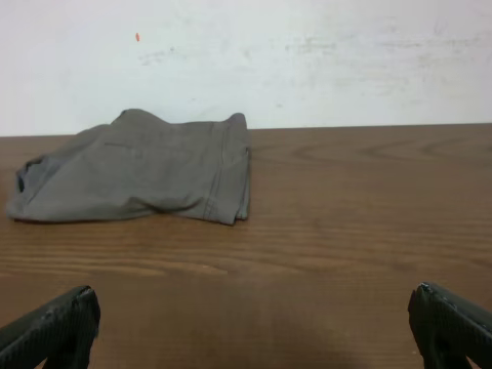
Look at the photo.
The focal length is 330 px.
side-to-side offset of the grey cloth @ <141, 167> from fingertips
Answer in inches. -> 5.9 inches to the left.
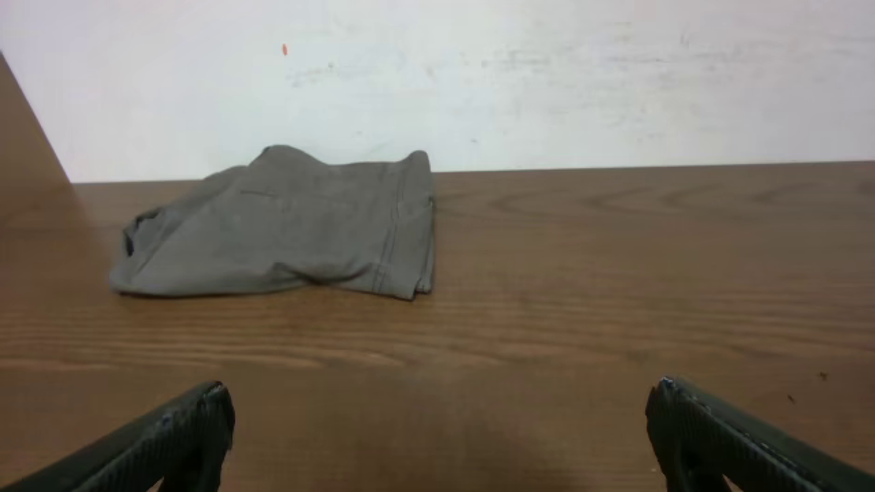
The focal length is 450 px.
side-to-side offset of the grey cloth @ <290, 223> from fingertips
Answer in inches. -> 5.9 inches to the left.
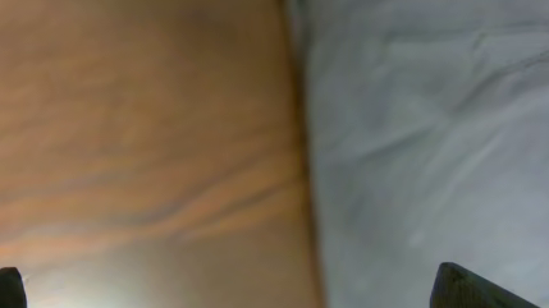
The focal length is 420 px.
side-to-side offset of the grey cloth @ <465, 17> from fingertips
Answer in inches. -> 6.3 inches to the right.
